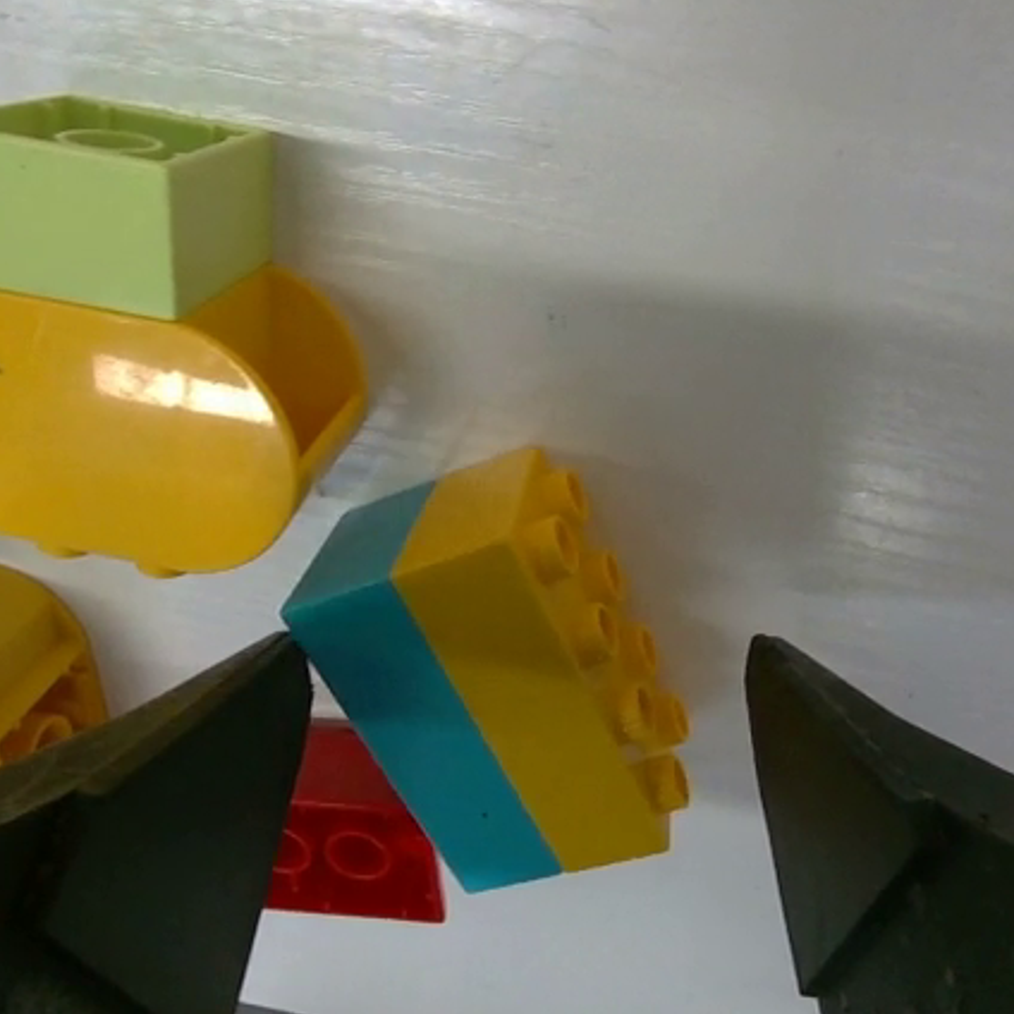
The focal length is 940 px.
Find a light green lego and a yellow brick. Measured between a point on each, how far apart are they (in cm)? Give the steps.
Light green lego: at (123, 209), depth ≈ 11.0 cm
Yellow brick: at (517, 603), depth ≈ 13.0 cm
Gap across the image ≈ 6.6 cm
Depth gap = 13.0 − 11.0 = 2.0 cm
Distance = √(gap across the image² + depth gap²) = √(6.6² + 2.0²) = 6.9 cm
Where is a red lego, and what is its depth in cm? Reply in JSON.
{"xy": [357, 857], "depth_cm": 17.7}
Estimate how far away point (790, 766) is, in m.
0.123
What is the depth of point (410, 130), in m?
0.131
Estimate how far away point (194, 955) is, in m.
0.105
